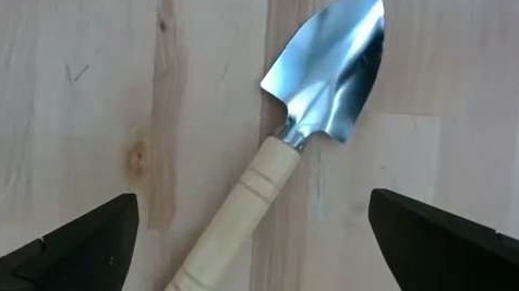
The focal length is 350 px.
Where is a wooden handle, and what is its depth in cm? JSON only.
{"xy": [233, 223], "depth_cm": 14.2}
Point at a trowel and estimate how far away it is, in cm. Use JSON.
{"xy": [321, 74], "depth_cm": 15.1}
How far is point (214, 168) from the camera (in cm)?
15.0
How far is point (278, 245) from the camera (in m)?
0.156
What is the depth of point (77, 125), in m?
0.139
